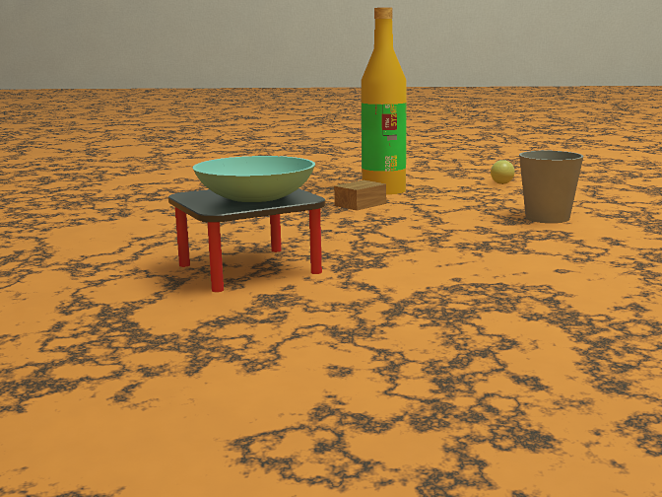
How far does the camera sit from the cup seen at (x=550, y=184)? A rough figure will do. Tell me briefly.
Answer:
106 cm, roughly.
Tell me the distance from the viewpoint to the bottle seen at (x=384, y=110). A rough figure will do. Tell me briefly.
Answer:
I'd estimate 126 cm.
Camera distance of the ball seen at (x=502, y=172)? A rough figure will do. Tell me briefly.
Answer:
It's roughly 135 cm from the lens.
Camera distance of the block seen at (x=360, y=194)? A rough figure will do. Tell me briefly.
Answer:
It's about 118 cm away.
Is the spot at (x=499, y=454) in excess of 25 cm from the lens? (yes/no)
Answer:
Yes.
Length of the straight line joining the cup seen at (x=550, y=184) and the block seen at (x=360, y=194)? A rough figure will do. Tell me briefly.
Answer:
Around 29 cm.
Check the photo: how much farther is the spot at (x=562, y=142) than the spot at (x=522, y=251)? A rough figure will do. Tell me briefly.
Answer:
Around 93 cm deeper.
